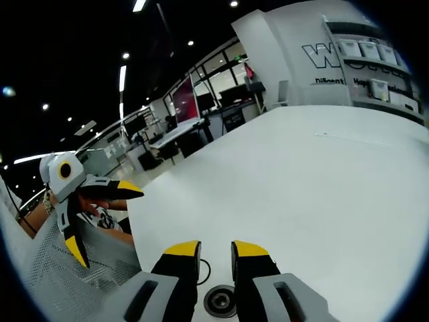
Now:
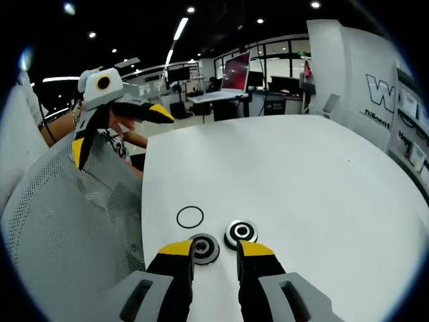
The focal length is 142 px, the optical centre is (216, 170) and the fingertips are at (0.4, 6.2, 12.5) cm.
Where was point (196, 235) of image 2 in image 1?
[210, 290]
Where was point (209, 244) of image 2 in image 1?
[229, 296]
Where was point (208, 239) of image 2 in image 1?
[225, 291]
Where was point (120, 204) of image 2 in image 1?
[125, 278]
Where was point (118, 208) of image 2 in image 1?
[124, 279]
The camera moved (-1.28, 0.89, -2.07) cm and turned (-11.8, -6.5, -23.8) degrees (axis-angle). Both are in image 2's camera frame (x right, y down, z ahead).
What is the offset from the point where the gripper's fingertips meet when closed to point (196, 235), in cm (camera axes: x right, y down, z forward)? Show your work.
Same point in image 1: (210, 290)
Lens distortion: too large to triangulate
Depth by eye ≈ 16.6 cm
Right of the camera ≈ -2.6 cm
Down from the camera ≈ 8.2 cm
Offset = (right, down, depth) - fingertips = (-2.6, 8.2, 16.6) - (0.4, 6.2, 12.5) = (-3.0, 2.0, 4.1) cm
Is that point where the fingertips would close? no
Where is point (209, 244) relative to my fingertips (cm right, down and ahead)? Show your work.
Same point in image 1: (229, 296)
Lens distortion: too large to triangulate
Depth by eye ≈ 15.4 cm
Right of the camera ≈ -0.8 cm
Down from the camera ≈ 8.9 cm
Offset = (right, down, depth) - fingertips = (-0.8, 8.9, 15.4) - (0.4, 6.2, 12.5) = (-1.2, 2.7, 2.9) cm
Is that point where the fingertips would close? no
